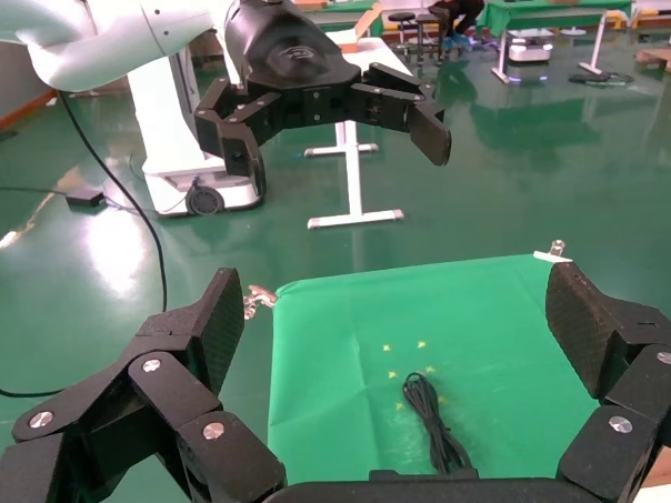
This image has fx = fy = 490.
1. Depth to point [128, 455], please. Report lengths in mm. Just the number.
99
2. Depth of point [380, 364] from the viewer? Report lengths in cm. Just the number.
76.2
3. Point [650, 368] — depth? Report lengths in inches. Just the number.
3.6
